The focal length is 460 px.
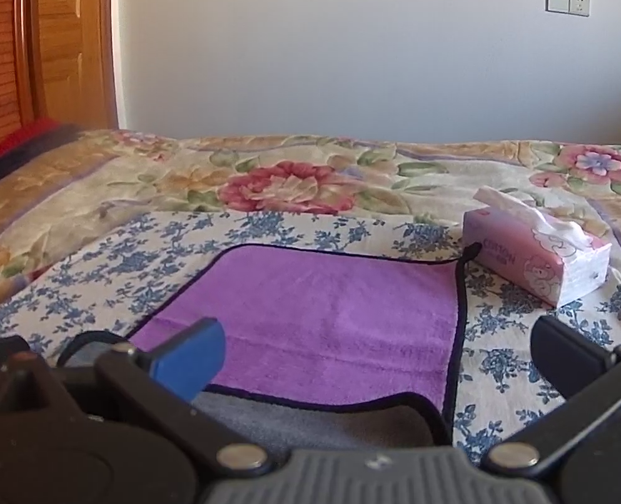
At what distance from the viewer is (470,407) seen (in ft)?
1.04

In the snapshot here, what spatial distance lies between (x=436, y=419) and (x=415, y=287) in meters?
0.23

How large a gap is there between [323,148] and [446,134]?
2.865ft

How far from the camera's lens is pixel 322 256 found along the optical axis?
552 mm

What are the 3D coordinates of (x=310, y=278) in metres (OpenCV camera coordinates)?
(0.000, 0.029, 0.502)

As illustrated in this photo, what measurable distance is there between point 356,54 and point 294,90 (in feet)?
0.97

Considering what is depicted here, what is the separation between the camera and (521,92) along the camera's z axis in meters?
1.53

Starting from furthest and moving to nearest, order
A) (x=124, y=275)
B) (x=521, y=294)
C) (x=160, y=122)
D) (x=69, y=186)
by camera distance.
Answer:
(x=160, y=122)
(x=69, y=186)
(x=124, y=275)
(x=521, y=294)

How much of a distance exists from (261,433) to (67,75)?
74.72 inches

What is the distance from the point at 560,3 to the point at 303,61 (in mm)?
1022

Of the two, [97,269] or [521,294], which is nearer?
[521,294]

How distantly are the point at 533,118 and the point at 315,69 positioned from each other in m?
0.87

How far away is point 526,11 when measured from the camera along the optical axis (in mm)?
1384

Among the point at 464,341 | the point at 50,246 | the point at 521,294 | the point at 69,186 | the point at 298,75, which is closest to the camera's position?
the point at 464,341

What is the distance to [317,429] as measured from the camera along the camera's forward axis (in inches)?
11.63

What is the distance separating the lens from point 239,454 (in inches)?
2.35

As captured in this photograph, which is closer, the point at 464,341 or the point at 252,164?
the point at 464,341

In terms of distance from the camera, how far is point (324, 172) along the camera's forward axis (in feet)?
2.96

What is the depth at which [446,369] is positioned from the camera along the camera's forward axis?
34.8cm

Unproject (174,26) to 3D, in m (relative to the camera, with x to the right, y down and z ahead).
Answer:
(-0.630, -0.962, 1.802)

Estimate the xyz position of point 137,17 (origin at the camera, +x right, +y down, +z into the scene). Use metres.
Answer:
(-0.834, -1.037, 1.827)

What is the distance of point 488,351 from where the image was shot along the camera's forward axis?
36.4 cm

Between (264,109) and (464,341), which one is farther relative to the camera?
(264,109)
